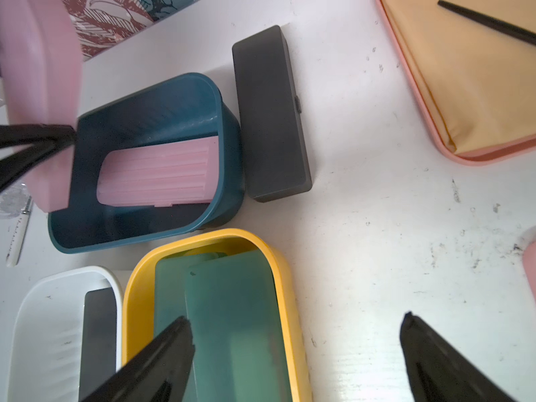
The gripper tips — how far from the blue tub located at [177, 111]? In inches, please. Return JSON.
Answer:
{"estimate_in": 11.8}
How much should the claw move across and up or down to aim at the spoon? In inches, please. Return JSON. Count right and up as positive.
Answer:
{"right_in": 7.8, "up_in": 5.1}
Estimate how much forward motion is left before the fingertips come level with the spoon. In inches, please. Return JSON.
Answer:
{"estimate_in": 7.9}
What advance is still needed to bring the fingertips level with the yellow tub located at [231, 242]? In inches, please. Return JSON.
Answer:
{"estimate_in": 4.3}
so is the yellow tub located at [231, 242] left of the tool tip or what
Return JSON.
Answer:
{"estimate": true}
